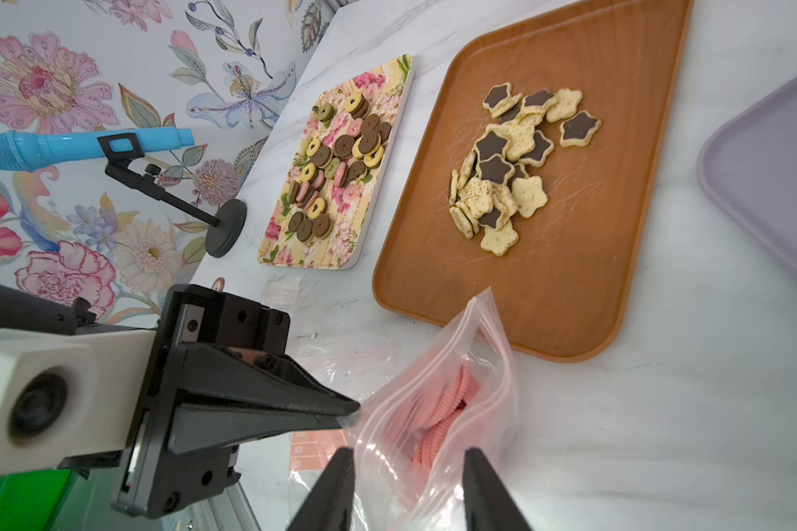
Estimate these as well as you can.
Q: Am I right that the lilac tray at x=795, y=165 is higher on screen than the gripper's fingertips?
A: Yes.
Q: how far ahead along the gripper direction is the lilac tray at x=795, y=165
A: 13.9 centimeters.
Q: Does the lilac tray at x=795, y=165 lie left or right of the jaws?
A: Right.
